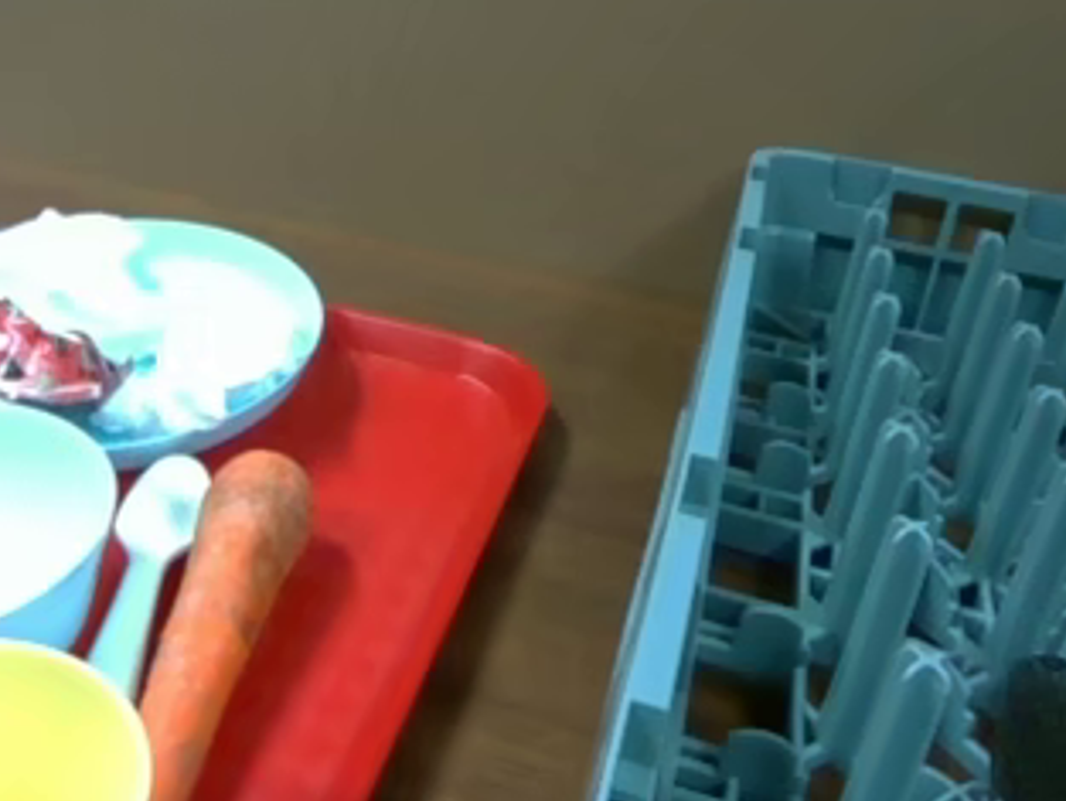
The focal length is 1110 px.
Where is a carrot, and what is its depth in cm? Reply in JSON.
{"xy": [253, 526], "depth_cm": 35.1}
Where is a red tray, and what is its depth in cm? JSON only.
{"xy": [410, 417], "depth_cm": 48.3}
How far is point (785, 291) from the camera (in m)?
0.592
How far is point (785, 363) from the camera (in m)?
0.537
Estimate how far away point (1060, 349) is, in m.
0.539
